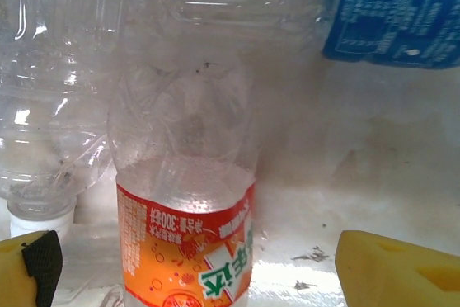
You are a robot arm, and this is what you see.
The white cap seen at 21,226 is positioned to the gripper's left.
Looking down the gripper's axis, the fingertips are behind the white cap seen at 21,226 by 51 millimeters.
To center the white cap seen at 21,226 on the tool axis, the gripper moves 85 millimeters to the left and 40 millimeters down.
